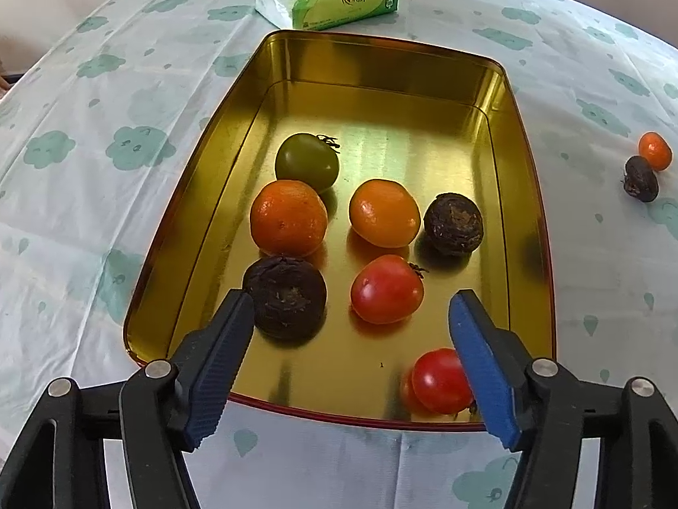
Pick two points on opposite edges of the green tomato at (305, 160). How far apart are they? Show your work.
True size ~ 3.6 cm
Endpoints: (278, 151), (338, 171)
Apparent size = sqrt((338 - 278)**2 + (171 - 151)**2) = 63 px
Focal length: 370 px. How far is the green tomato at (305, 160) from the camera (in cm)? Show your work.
Distance from the camera = focal length * true size / apparent size = 370 * 3.6 / 63 = 21.1 cm
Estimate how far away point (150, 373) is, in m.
0.07
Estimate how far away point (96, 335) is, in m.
0.16
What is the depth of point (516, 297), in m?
0.18
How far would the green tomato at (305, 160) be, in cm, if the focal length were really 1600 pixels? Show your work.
Distance from the camera = focal length * true size / apparent size = 1600 * 3.6 / 63 = 91.4 cm
